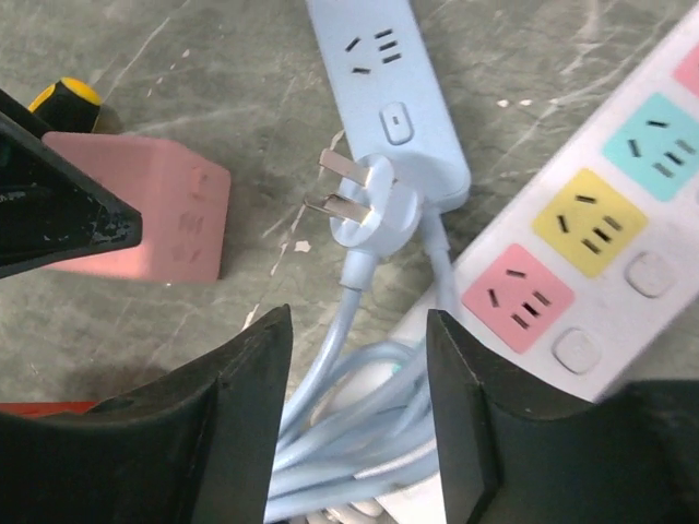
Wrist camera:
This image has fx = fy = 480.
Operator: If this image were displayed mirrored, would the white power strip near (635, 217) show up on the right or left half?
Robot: Left
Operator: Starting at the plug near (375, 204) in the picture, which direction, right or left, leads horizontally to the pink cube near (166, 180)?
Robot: Left
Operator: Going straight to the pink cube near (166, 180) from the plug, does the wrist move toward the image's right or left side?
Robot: Left
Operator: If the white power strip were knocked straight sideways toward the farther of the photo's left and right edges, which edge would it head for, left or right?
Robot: Left
